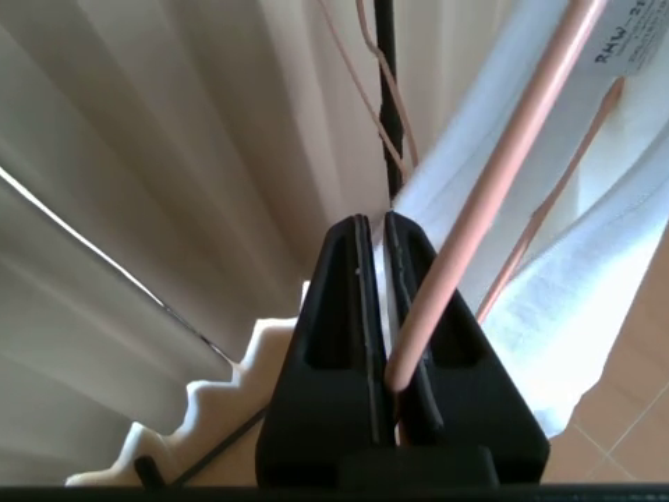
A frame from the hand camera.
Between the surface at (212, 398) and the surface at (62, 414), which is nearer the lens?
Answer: surface at (62, 414)
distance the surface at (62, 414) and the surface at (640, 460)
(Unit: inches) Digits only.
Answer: 51.0
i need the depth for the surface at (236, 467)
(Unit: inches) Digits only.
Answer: 49.0
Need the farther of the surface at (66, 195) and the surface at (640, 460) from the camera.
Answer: surface at (640, 460)
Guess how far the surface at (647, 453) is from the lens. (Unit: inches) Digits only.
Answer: 41.2
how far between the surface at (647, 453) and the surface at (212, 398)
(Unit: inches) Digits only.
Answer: 43.8
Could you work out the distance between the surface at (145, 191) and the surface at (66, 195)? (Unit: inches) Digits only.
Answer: 4.6
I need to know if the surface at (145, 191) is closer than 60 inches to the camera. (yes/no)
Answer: Yes
